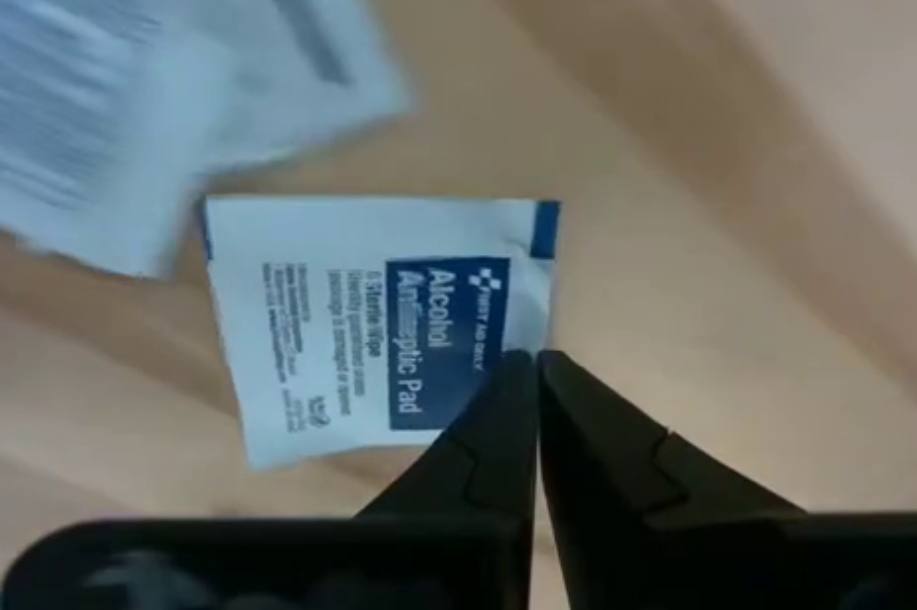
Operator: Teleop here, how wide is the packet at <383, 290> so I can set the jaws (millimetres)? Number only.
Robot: 54
